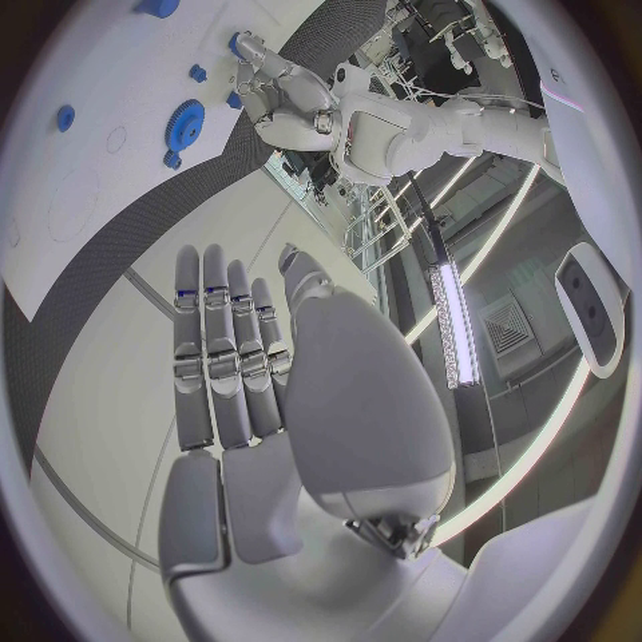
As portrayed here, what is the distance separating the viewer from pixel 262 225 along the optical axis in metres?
1.202

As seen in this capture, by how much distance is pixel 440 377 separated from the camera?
2152 mm

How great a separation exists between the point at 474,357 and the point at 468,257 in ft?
9.803

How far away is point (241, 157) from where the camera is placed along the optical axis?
0.418m

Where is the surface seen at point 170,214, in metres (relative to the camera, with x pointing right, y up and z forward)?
(-0.307, 0.181, 0.288)

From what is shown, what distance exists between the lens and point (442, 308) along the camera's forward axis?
57.9 centimetres

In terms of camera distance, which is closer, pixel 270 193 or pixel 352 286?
pixel 270 193

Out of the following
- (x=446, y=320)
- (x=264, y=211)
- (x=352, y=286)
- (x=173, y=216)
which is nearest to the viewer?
(x=173, y=216)

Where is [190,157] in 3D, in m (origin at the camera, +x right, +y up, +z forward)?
(-0.214, 0.227, 0.220)

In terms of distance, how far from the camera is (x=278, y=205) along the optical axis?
48.96 inches

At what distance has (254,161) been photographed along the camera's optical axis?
54.0 centimetres

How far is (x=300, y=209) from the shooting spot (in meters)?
1.305

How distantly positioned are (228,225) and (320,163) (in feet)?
4.629

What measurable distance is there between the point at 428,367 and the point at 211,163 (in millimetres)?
2904

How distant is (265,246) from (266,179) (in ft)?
1.387

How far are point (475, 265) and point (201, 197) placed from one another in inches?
87.38

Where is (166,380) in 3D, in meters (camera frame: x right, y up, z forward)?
(-0.919, -0.295, 0.880)

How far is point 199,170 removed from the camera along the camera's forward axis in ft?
0.927

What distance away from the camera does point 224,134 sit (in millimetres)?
258

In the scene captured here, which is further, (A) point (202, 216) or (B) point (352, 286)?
(B) point (352, 286)

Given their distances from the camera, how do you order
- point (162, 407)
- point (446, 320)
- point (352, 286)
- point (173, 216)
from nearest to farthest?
point (173, 216) < point (446, 320) < point (162, 407) < point (352, 286)

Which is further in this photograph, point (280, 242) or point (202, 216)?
point (280, 242)

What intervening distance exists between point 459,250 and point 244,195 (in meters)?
3.494
